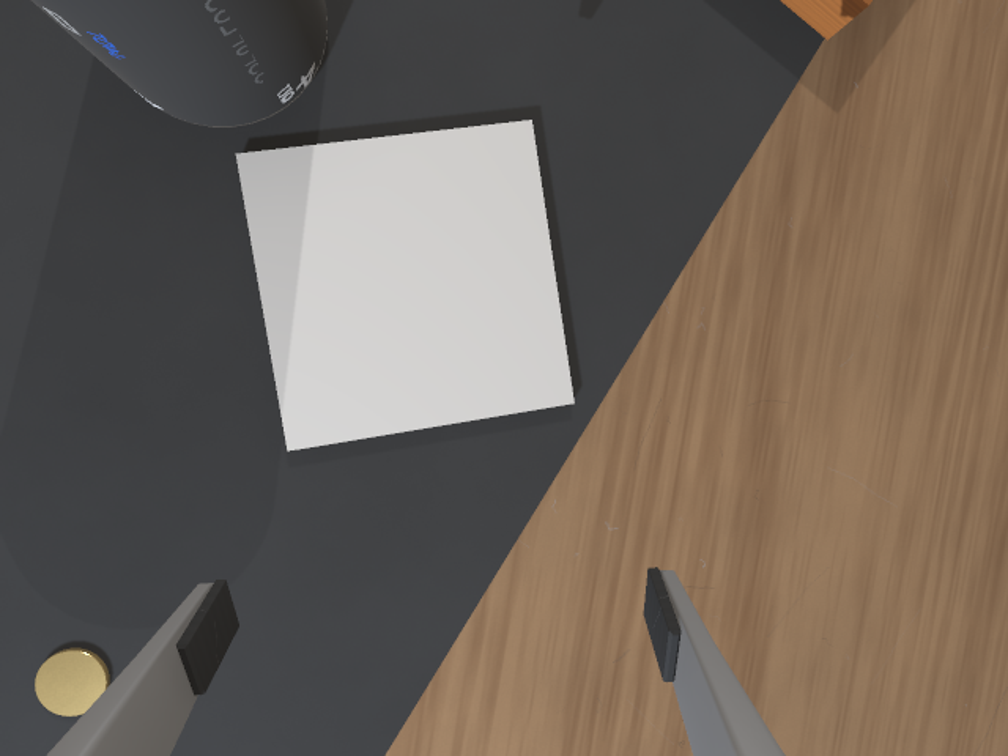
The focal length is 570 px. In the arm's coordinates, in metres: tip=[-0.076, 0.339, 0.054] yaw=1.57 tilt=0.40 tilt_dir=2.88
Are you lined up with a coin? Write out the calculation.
Coin: pixel (71, 681)
Where the gripper would land: (441, 476)
Gap right in the image ≈ -0.129 m
Gap up in the image ≈ -0.064 m
Image right, in the arm's axes = (cos(yaw), sin(yaw)) = (cos(1.57), sin(1.57)) = (0.001, 1.000)
Image up, in the arm's axes = (-sin(yaw), cos(yaw)) = (-1.000, 0.001)
Move = gap right × image right + gap up × image up = -0.129 × (0.001, 1.000) + (-0.064) × (-1.000, 0.001) = (0.064, -0.129) m
New position = tip + move = (-0.076, 0.339) + (0.064, -0.129) = (-0.012, 0.210) m
Length of the move = √(0.064² + (-0.129)²) = 0.144 m
Lined up (within 0.02 m)? 0.144 ≥ 0.02, so no
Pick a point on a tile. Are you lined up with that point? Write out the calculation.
Tile: pixel (405, 281)
Where the gripper would land: (441, 476)
Gap right in the image ≈ -0.010 m
Gap up in the image ≈ 0.072 m
Image right, in the arm's axes = (cos(yaw), sin(yaw)) = (cos(1.57), sin(1.57)) = (0.001, 1.000)
Image up, in the arm's axes = (-sin(yaw), cos(yaw)) = (-1.000, 0.001)
Move = gap right × image right + gap up × image up = -0.010 × (0.001, 1.000) + 0.072 × (-1.000, 0.001) = (-0.072, -0.010) m
New position = tip + move = (-0.076, 0.339) + (-0.072, -0.010) = (-0.148, 0.329) m
Length of the move = √((-0.072)² + (-0.010)²) = 0.073 m
Lined up (within 0.02 m)? 0.073 ≥ 0.02, so no
